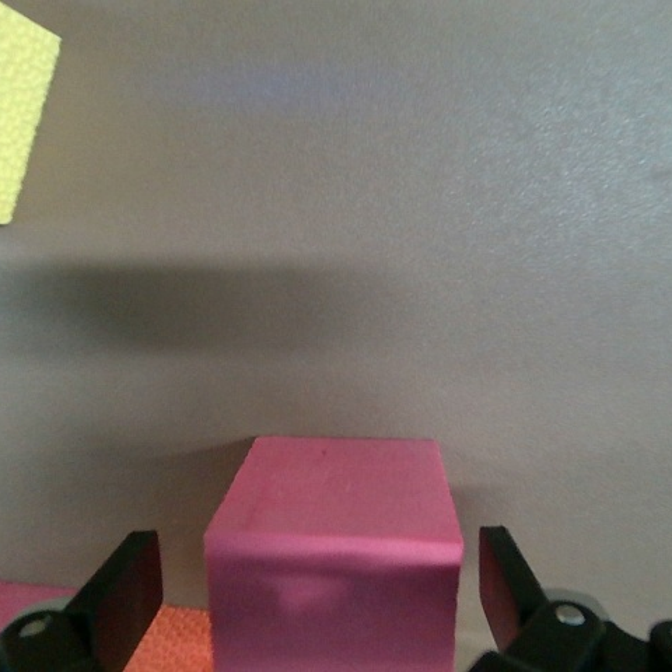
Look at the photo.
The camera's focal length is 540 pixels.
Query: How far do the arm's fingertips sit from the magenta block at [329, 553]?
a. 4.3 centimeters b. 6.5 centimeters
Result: a
